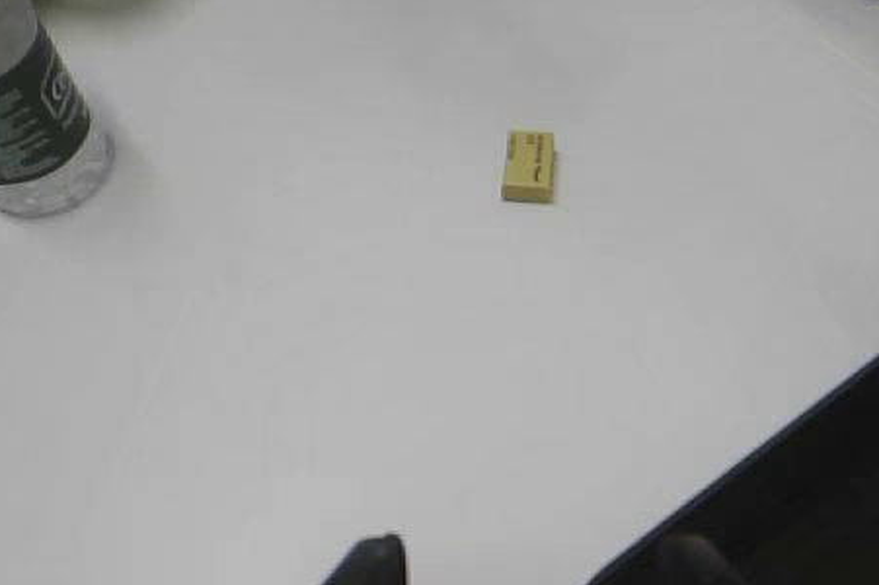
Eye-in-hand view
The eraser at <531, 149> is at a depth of 42.1 centimeters.
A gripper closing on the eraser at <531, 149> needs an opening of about 2.1 centimeters.
